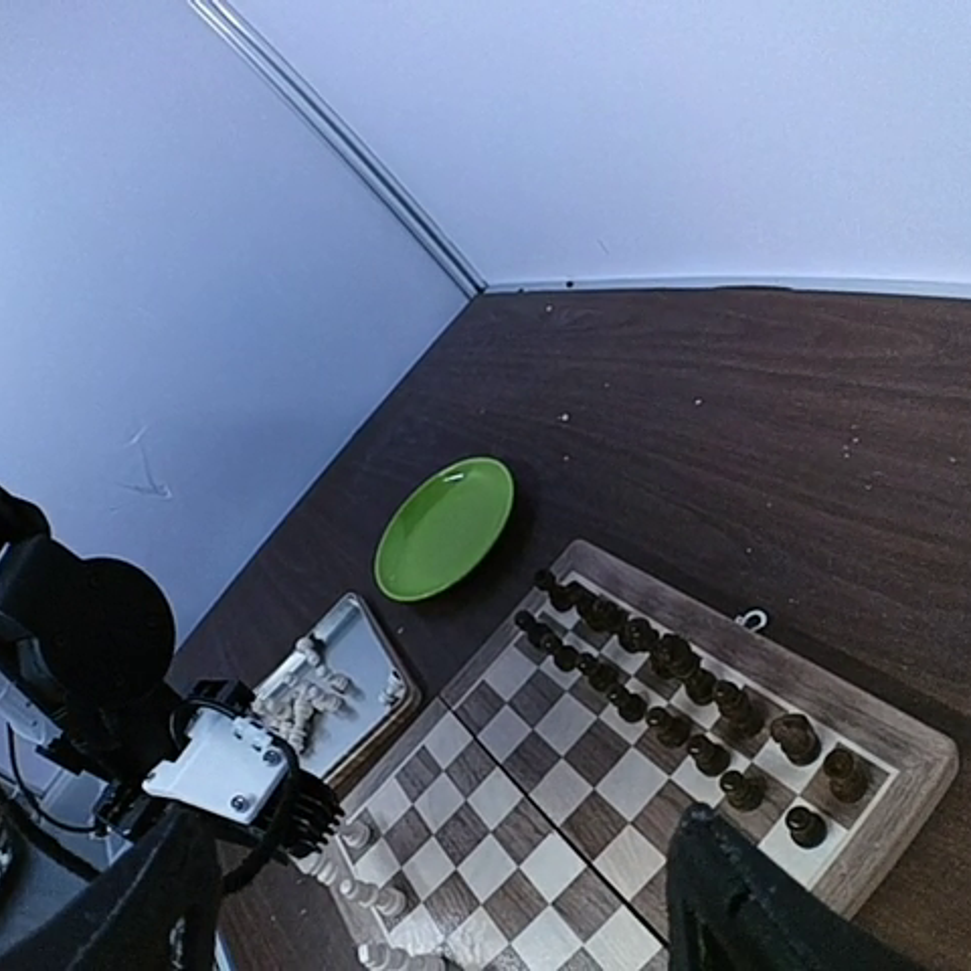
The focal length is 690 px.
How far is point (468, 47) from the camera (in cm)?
57.5
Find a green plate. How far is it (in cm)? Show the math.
Location: (450, 520)
Edges: (391, 596), (498, 461)
Apparent span = √((498 - 391)² + (596 - 461)²) = 172 px
Physical span ≈ 15.0 cm
Depth = focal length · physical span / apparent span = 690 · 15.0 / 172 = 60.2 cm
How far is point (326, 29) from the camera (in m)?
0.686
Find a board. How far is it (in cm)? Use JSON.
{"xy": [522, 814], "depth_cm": 34.3}
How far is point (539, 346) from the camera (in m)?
0.730
